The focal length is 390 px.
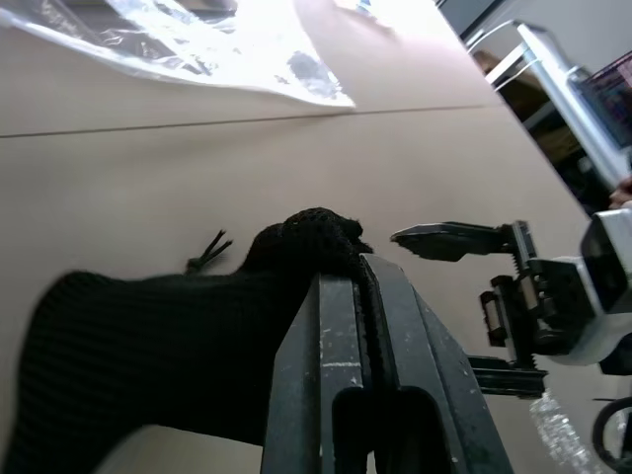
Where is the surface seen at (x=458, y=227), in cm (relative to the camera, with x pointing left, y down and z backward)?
(-8.9, -0.8, -24.4)

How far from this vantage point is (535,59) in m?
1.063

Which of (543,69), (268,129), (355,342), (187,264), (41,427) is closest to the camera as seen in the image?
(355,342)

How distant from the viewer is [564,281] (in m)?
0.208

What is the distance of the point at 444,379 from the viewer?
6.1 cm

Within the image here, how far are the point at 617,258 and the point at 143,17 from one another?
1.052 feet

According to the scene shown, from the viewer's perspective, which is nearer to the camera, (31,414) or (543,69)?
(31,414)

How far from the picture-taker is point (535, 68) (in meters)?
1.062

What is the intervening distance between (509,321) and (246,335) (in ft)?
0.598

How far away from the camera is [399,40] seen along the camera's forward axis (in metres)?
0.502

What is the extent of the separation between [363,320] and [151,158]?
188mm

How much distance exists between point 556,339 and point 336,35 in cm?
35.2

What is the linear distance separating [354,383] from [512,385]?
0.603 ft

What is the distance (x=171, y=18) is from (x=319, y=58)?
0.456 ft

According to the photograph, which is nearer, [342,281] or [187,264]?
[342,281]

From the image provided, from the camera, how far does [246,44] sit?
310 millimetres

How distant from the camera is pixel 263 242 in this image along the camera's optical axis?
106 mm

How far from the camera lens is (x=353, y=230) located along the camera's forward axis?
10.4 cm

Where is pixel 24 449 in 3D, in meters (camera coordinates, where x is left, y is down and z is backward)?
(0.098, 0.070, -0.129)

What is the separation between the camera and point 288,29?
1.171 ft

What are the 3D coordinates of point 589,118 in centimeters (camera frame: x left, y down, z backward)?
(-71.2, -31.7, -100.5)

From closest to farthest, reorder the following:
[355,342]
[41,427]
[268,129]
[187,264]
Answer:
[355,342], [41,427], [187,264], [268,129]
